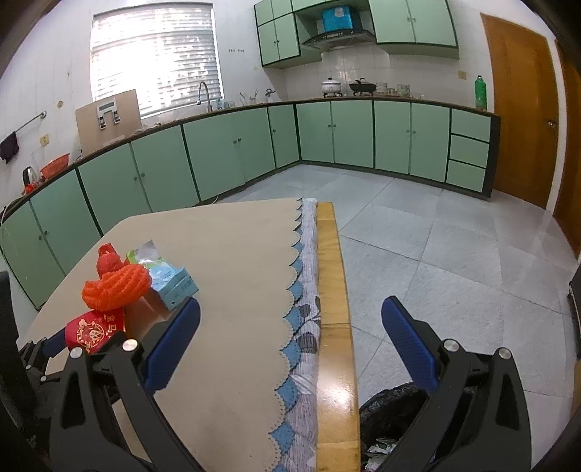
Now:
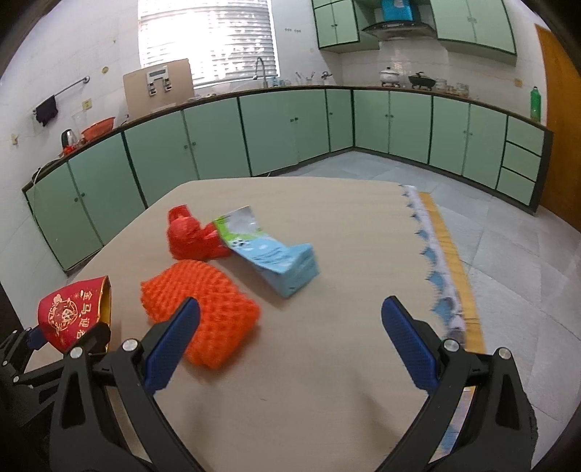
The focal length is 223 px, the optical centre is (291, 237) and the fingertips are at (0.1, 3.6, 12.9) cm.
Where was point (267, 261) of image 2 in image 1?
[157, 283]
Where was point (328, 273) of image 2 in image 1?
[206, 289]
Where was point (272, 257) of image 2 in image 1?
[163, 279]
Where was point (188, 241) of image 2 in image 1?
[111, 272]
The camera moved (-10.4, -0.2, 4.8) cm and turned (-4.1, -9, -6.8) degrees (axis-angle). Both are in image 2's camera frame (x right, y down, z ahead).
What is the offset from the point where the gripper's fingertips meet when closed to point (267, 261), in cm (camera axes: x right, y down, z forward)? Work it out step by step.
Match in image 1: (157, 283)
Lens distortion: too large to triangulate
Estimated depth ≈ 19.5 cm
Right of the camera = (x - centre x) × depth / focal length = (267 - 291) × 19.5 / 223 = -2.1 cm
Down from the camera = (y - centre y) × depth / focal length = (261 - 237) × 19.5 / 223 = 2.1 cm
Offset = (right, down, depth) - fingertips = (-2.1, 2.1, 19.5) - (0.1, 3.6, 12.9) = (-2.2, -1.5, 6.6) cm
Between the fingers? no
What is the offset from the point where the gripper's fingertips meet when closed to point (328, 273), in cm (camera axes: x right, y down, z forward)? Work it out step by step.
Match in image 1: (206, 289)
Lens distortion: too large to triangulate
Estimated depth ≈ 21.5 cm
Right of the camera = (x - centre x) × depth / focal length = (328 - 291) × 21.5 / 223 = 3.6 cm
Down from the camera = (y - centre y) × depth / focal length = (273 - 237) × 21.5 / 223 = 3.5 cm
Offset = (right, down, depth) - fingertips = (3.6, 3.5, 21.5) - (0.1, 3.6, 12.9) = (3.5, -0.1, 8.6) cm
Between the fingers? no
